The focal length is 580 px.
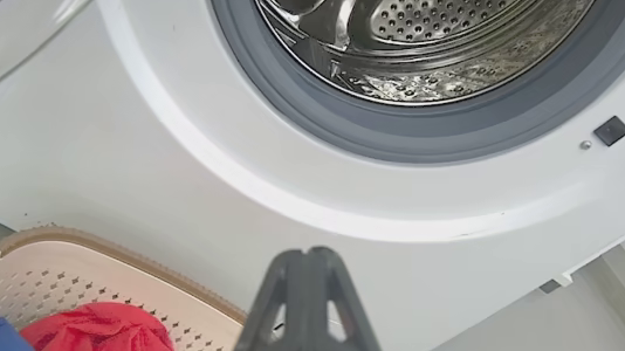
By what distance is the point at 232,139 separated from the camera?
516 millimetres

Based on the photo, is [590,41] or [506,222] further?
[506,222]

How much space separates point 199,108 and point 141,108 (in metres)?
0.048

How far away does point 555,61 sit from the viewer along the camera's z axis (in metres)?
0.476

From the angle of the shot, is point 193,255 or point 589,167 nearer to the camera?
point 589,167

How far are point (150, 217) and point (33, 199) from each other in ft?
0.369

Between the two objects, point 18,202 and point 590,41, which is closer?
point 590,41

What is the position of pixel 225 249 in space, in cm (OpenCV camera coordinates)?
(-8.8, 7.5, 57.7)

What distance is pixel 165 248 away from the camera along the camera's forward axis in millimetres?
581

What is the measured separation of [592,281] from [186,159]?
1528mm

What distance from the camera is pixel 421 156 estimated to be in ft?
1.691

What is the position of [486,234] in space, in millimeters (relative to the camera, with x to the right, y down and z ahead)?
(164, 56, 538)

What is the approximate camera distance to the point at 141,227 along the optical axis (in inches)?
22.36

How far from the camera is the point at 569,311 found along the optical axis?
142.2 centimetres

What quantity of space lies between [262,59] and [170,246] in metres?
0.222

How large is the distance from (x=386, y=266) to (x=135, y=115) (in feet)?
0.909

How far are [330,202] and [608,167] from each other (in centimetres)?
25.1

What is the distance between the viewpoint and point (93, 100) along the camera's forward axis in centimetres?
48.3

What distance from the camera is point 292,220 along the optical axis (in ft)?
1.787

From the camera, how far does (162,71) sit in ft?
1.589

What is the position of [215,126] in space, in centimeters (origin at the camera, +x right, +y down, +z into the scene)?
(-8.5, -4.2, 51.1)
